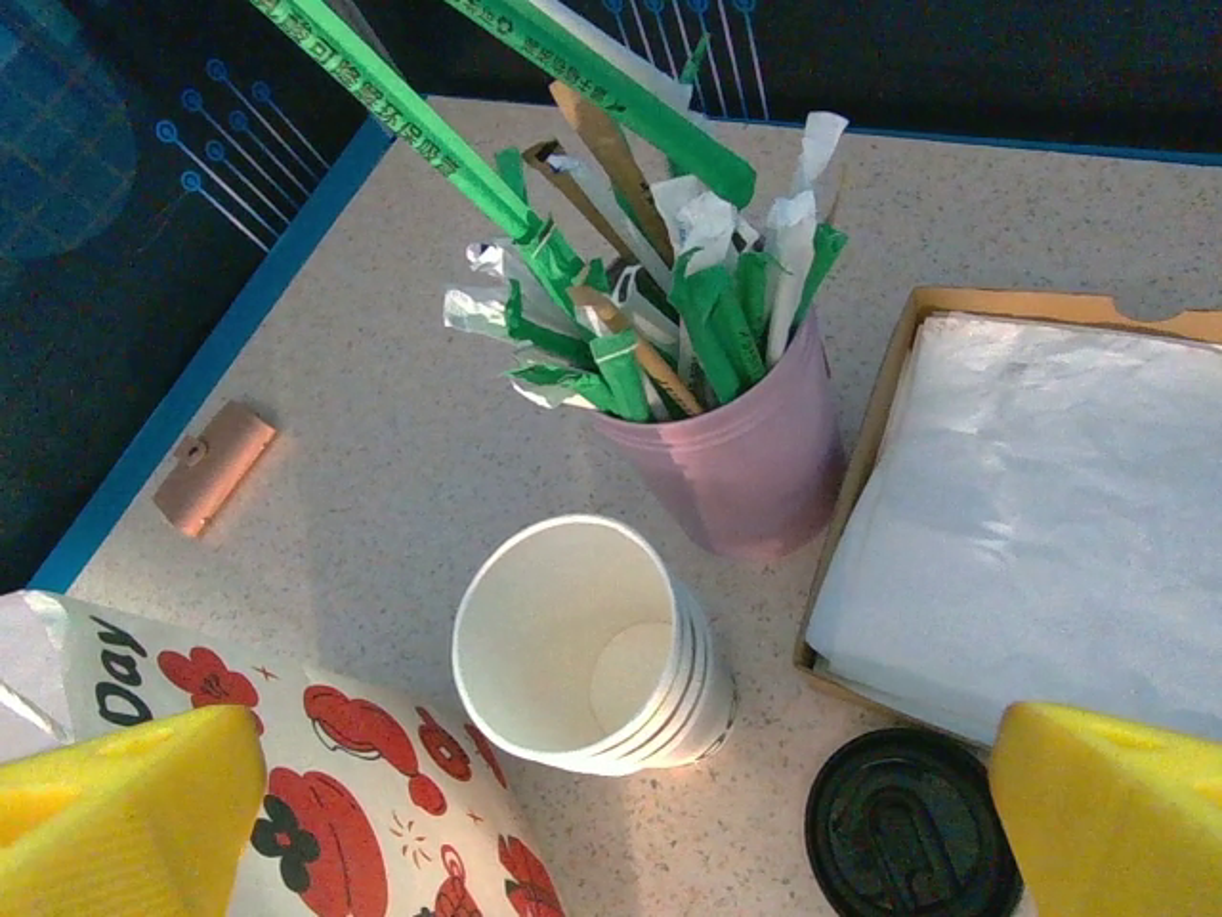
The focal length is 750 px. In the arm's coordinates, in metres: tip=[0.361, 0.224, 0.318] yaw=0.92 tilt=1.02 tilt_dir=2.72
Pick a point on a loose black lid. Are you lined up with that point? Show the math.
Loose black lid: at (905, 820)
Going straight down, the gripper lands at: (842, 845)
Offset right in the picture ≈ 0.028 m
Offset up in the picture ≈ 0.008 m
Picture right, in the arm's axes = (cos(yaw), sin(yaw)) = (cos(0.92), sin(0.92)) = (0.606, 0.796)
Picture up, in the arm's axes = (-sin(yaw), cos(yaw)) = (-0.796, 0.606)
Move = offset right × picture right + offset up × picture up = 0.028 × (0.606, 0.796) + 0.008 × (-0.796, 0.606) = (0.011, 0.027) m
Goal = tip + move = (0.361, 0.224) + (0.011, 0.027) = (0.372, 0.251) m
Distance to move = √(0.011² + 0.027²) = 0.029 m
Lined up (within 0.02 m)? 0.029 ≥ 0.02, so no
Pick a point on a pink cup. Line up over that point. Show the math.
Pink cup: at (734, 447)
Going straight down, the gripper lands at: (842, 845)
Offset right in the picture ≈ -0.013 m
Offset up in the picture ≈ 0.142 m
Picture right, in the arm's axes = (cos(yaw), sin(yaw)) = (cos(0.92), sin(0.92)) = (0.606, 0.796)
Picture up, in the arm's axes = (-sin(yaw), cos(yaw)) = (-0.796, 0.606)
Move = offset right × picture right + offset up × picture up = -0.013 × (0.606, 0.796) + 0.142 × (-0.796, 0.606) = (-0.121, 0.076) m
Goal = tip + move = (0.361, 0.224) + (-0.121, 0.076) = (0.240, 0.300) m
Distance to move = √((-0.121)² + 0.076²) = 0.143 m
Lined up before moving (within 0.02 m)? 0.143 ≥ 0.02, so no
